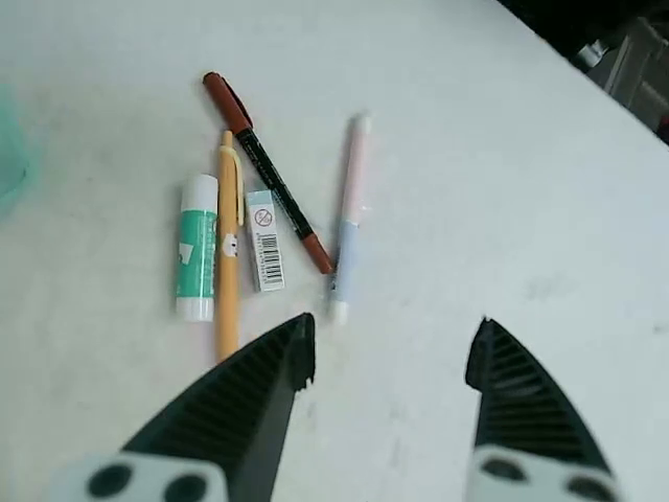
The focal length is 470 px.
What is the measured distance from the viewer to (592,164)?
380 millimetres

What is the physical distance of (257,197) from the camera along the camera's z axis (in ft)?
0.906

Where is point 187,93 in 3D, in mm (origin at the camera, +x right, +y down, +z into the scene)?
(-95, -95, 284)

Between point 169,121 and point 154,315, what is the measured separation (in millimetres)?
113

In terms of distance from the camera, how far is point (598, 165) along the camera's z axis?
0.383 m

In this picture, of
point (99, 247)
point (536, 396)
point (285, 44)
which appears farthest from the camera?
point (285, 44)

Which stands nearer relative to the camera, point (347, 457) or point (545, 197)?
point (347, 457)

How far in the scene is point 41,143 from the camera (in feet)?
0.831

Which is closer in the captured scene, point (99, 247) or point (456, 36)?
point (99, 247)

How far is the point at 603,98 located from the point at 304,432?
0.359 metres

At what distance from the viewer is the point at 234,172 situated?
27.8 cm

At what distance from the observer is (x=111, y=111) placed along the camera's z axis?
0.880 ft

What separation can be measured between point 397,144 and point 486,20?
5.57 inches

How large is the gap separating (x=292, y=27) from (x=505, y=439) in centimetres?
30.2

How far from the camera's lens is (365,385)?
28.5cm

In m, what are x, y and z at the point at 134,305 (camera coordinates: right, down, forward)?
(-0.113, 0.029, 0.253)

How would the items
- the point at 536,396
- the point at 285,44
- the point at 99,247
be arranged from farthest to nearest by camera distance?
1. the point at 285,44
2. the point at 99,247
3. the point at 536,396

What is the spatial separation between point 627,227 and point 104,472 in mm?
407

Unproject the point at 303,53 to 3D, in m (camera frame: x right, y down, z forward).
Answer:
(-0.028, -0.132, 0.315)

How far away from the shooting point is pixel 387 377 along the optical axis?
0.954 ft

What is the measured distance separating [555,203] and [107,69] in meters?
0.317

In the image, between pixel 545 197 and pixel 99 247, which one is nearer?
pixel 99 247

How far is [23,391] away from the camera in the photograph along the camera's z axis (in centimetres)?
23.0
